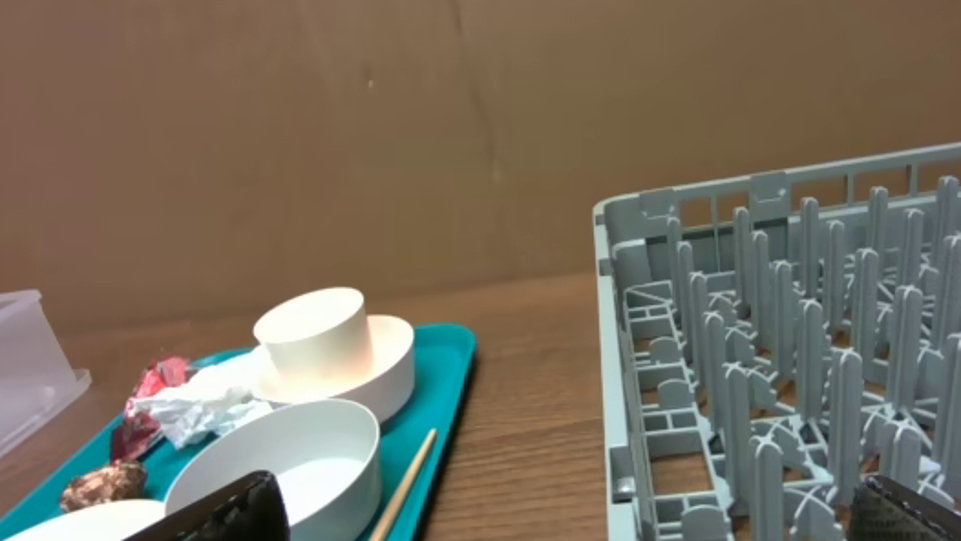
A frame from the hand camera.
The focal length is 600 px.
<question>Is a small leftward camera yaw a good way to centre the white napkin near 207,404?</question>
<answer>Yes</answer>
<question>After spinning the image a half circle, would the white napkin near 207,404 lie left or right of centre?</question>
<answer>Right</answer>
